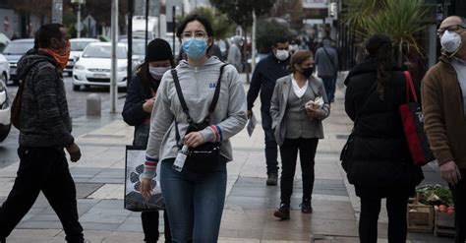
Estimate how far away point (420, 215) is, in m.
7.58
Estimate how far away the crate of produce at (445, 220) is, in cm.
740.6
